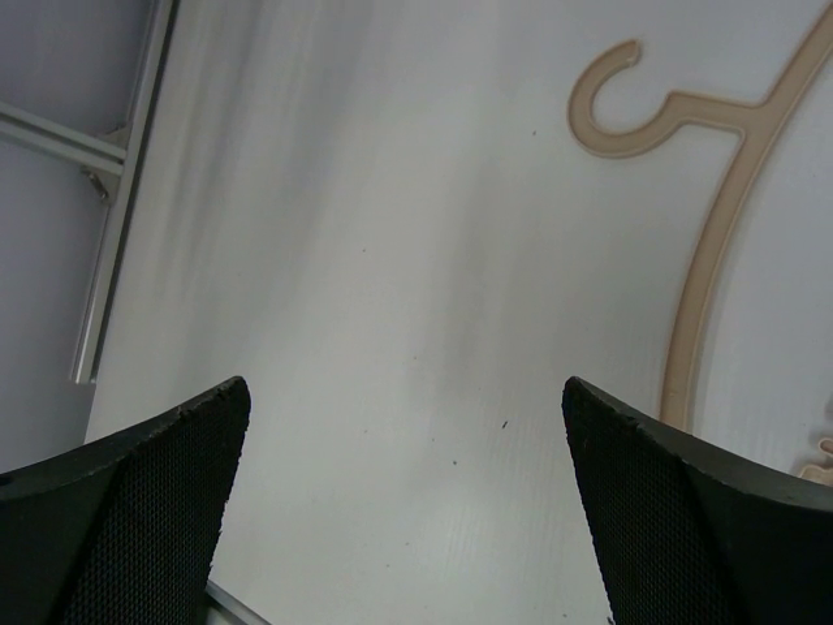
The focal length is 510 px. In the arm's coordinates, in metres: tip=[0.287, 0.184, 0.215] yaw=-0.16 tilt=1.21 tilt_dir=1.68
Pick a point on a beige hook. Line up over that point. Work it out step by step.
Beige hook: at (759, 123)
Spot straight below the gripper: (597, 418)
Error right in the image ≈ 0.107 m
Error up in the image ≈ 0.162 m
Image right, in the arm's axes = (cos(yaw), sin(yaw)) = (cos(-0.16), sin(-0.16)) = (0.987, -0.159)
Image up, in the arm's axes = (-sin(yaw), cos(yaw)) = (0.159, 0.987)
Move = error right × image right + error up × image up = 0.107 × (0.987, -0.159) + 0.162 × (0.159, 0.987) = (0.131, 0.143) m
New position = tip + move = (0.287, 0.184) + (0.131, 0.143) = (0.418, 0.327) m
Distance to move = √(0.131² + 0.143²) = 0.194 m
Lined up before moving (within 0.02 m)? 0.194 ≥ 0.02, so no
